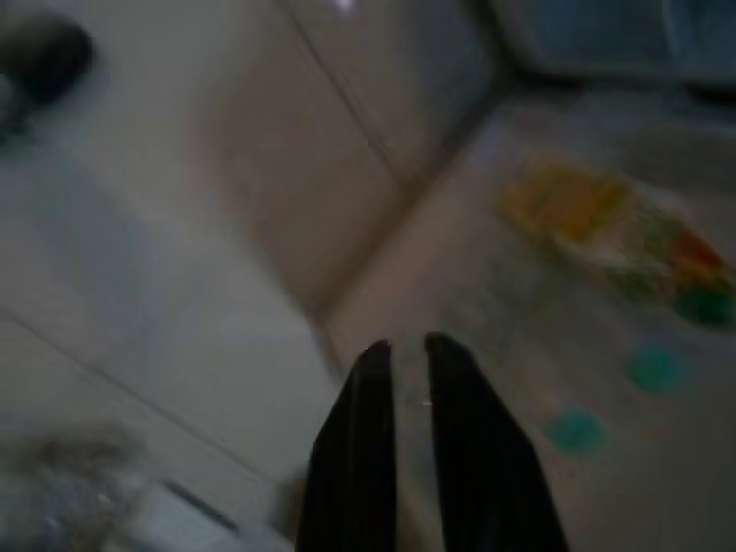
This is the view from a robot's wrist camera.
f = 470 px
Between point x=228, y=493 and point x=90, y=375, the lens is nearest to point x=90, y=375.
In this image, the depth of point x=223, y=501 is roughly 874 mm.
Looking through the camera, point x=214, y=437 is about 821 mm away.
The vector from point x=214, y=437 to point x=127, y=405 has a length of 159 mm.
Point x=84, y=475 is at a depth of 760 mm.
